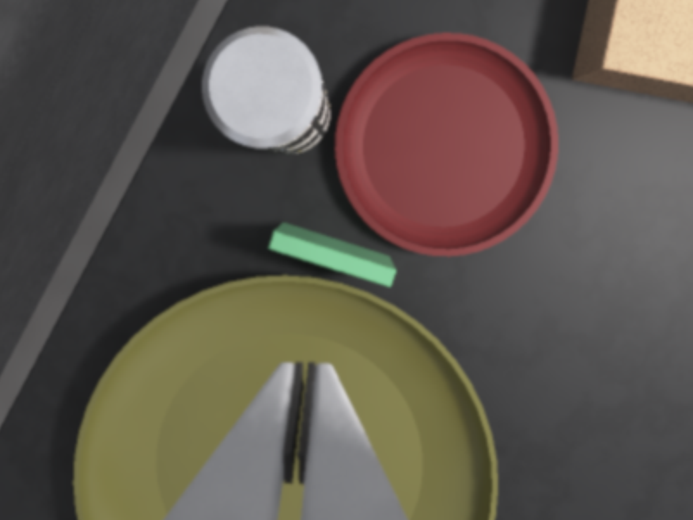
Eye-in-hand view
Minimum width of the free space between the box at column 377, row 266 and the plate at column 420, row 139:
10 mm
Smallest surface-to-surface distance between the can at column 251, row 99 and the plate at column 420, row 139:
6 mm
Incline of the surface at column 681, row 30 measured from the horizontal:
0°
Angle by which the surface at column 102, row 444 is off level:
36°
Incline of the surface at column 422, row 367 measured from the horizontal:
26°
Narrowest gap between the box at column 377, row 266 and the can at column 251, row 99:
45 mm
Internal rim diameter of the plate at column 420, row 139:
132 mm
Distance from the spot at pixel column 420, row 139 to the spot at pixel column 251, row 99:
160 mm
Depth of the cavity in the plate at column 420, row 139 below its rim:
13 mm
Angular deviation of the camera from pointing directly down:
9°
